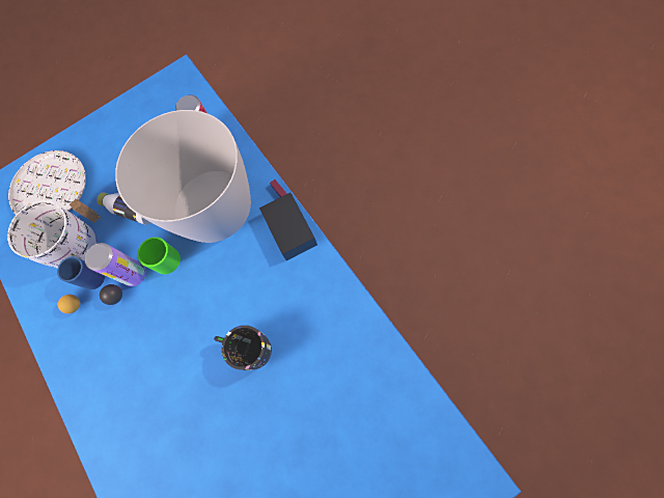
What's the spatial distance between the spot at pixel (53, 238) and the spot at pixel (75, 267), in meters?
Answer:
0.124
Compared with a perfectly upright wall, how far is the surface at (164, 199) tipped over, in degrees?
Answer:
11
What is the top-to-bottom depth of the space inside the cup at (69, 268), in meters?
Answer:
0.073
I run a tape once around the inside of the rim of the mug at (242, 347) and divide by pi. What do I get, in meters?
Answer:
0.069
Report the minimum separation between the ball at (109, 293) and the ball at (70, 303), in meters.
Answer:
0.050
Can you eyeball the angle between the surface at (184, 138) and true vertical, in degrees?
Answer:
7
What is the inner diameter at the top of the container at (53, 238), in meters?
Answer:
0.114
